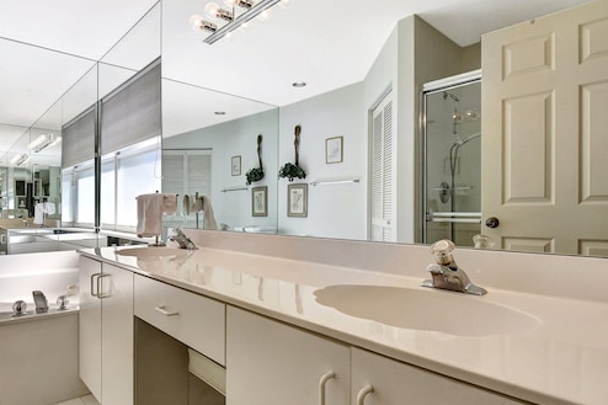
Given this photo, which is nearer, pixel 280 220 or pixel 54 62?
pixel 280 220

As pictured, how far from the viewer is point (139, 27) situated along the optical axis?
2411mm

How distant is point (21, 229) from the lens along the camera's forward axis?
2420 mm

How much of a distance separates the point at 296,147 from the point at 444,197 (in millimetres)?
717

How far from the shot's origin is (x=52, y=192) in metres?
2.64

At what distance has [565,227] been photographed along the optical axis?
0.97 metres

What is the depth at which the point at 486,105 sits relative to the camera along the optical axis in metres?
1.08

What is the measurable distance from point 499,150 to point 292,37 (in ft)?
3.35

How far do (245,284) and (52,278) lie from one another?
2341 millimetres

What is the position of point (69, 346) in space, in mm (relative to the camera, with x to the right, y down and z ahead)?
(-1439, 882, 2008)

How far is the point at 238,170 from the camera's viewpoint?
6.45 ft

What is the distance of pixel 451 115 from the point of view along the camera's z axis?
1.14m

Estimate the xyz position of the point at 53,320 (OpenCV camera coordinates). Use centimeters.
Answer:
(-150, 71, 195)

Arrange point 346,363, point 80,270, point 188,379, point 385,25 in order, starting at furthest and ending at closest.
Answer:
point 80,270 → point 188,379 → point 385,25 → point 346,363

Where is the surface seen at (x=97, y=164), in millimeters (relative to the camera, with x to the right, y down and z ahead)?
(-1735, -319, 2833)

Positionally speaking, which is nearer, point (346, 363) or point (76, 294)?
point (346, 363)

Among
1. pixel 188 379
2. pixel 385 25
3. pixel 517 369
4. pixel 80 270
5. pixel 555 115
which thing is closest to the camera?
pixel 517 369

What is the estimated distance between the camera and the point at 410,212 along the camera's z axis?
1.22m

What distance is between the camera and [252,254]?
1751 millimetres

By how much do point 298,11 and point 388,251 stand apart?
1106 millimetres

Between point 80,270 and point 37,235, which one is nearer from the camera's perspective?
point 80,270

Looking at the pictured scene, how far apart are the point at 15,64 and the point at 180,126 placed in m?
1.26

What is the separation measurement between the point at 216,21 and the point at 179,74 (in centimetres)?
44
